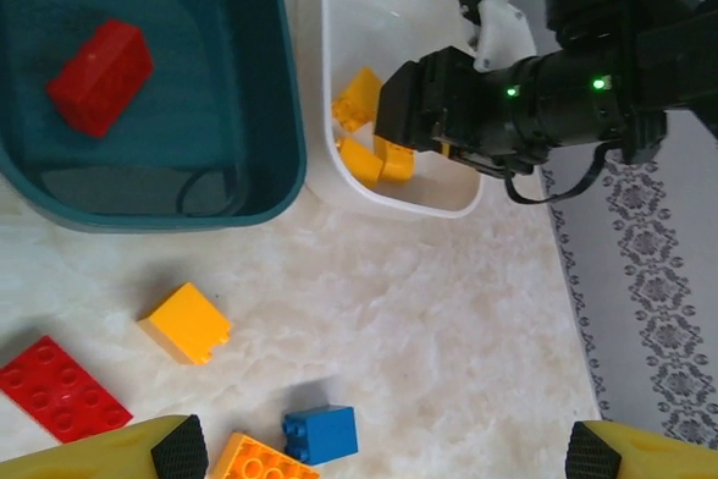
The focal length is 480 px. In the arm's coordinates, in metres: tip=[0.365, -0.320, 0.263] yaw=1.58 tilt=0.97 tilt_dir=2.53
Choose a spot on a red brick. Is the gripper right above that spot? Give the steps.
Red brick: at (101, 77)
Going straight down, the gripper lands at: (117, 415)
Offset right in the picture ~ -0.040 m
Offset up in the picture ~ 0.184 m
Picture right, in the arm's axes = (cos(yaw), sin(yaw)) = (cos(1.58), sin(1.58)) = (-0.009, 1.000)
Picture up, in the arm's axes = (-sin(yaw), cos(yaw)) = (-1.000, -0.009)
Move = offset right * picture right + offset up * picture up = -0.040 * (-0.009, 1.000) + 0.184 * (-1.000, -0.009) = (-0.184, -0.042) m
New position = tip + move = (0.365, -0.320) + (-0.184, -0.042) = (0.181, -0.362) m
Distance to move = sqrt((-0.184)**2 + (-0.042)**2) = 0.189 m
Lined up (within 0.02 m)? 0.189 >= 0.02, so no
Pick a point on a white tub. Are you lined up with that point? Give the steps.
White tub: at (366, 20)
Going straight down, the gripper lands at: (117, 415)
Offset right in the picture ~ 0.160 m
Offset up in the picture ~ 0.358 m
Picture right, in the arm's axes = (cos(yaw), sin(yaw)) = (cos(1.58), sin(1.58)) = (-0.009, 1.000)
Picture up, in the arm's axes = (-sin(yaw), cos(yaw)) = (-1.000, -0.009)
Move = offset right * picture right + offset up * picture up = 0.160 * (-0.009, 1.000) + 0.358 * (-1.000, -0.009) = (-0.359, 0.157) m
New position = tip + move = (0.365, -0.320) + (-0.359, 0.157) = (0.006, -0.163) m
Distance to move = sqrt((-0.359)**2 + 0.157**2) = 0.392 m
Lined up (within 0.02 m)? 0.392 >= 0.02, so no
